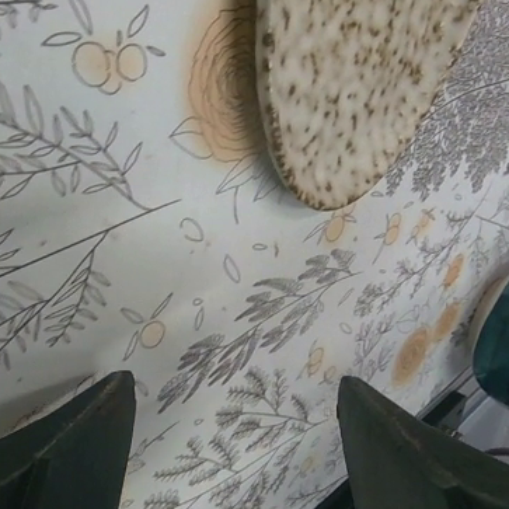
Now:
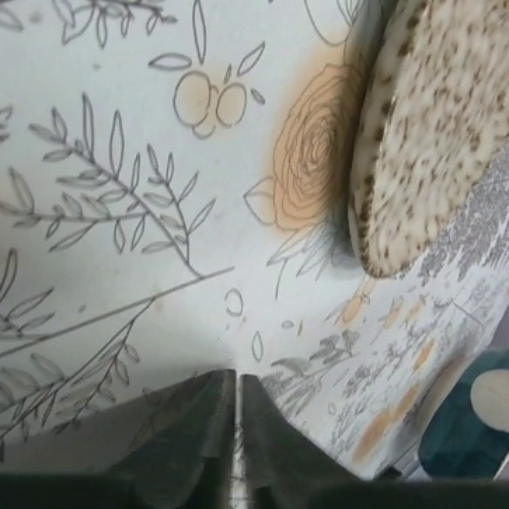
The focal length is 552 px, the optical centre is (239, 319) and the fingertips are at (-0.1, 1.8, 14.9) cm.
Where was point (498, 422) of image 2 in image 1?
out of view
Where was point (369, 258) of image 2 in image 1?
[303, 193]
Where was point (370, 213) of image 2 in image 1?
[287, 151]
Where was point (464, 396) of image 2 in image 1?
[507, 308]
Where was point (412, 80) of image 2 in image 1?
[306, 16]
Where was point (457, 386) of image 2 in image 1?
[500, 299]
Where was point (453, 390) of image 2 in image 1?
[496, 304]
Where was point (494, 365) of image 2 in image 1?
out of view
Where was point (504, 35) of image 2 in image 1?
out of view
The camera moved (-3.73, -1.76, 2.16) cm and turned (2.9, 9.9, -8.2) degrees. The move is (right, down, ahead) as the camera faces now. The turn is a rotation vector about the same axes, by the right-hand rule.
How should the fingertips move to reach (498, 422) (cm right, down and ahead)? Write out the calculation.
Match in image 1: out of view, so can't triangulate
Estimated depth ≈ 33.0 cm
Right of the camera = (x − centre x) × depth / focal length = (498 − 239) × 33.0 / 552 = 15.5 cm
Down from the camera = (y − centre y) × depth / focal length = (422 − 319) × 33.0 / 552 = 6.2 cm
From the fingertips = (right, down, depth) − fingertips = (15.5, 6.2, 33.0) − (-0.1, 1.8, 14.9) = (15.6, 4.4, 18.1) cm
Between the fingers? no
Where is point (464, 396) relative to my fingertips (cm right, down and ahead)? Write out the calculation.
Match in image 1: (507, 308)
Lens distortion: small
Without the rotation = (507, 308) rotated by (-2.9, -9.9, 8.2) degrees = (395, 365)
Parallax in x = 395 − 464 = -69 px
Pixels from centre = 395 − 239 = 156 px
Depth = (focal length × move right − pixels from centre × move ahead) / parallax = (552 × (-3.73) − 156 × 2.16) / (-69) = (-2058.96 − 336.96) / (-69) = -2395.92 / (-69) = 34.7 cm
Right of the camera = (x − centre x) × depth / focal length = (464 − 239) × 34.7 / 552 = 14.1 cm
Down from the camera = (y − centre y) × depth / focal length = (396 − 319) × 34.7 / 552 = 4.8 cm
From the fingertips = (right, down, depth) − fingertips = (14.1, 4.8, 34.7) − (-0.1, 1.8, 14.9) = (14.2, 3.0, 19.8) cm
Between the fingers? no
